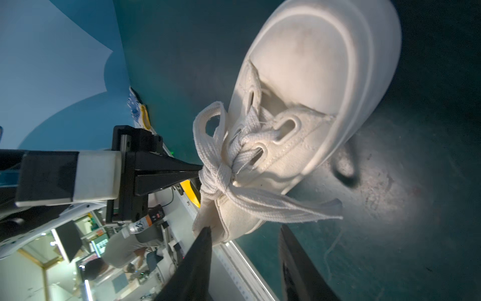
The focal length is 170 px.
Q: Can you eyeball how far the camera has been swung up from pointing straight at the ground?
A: about 53 degrees
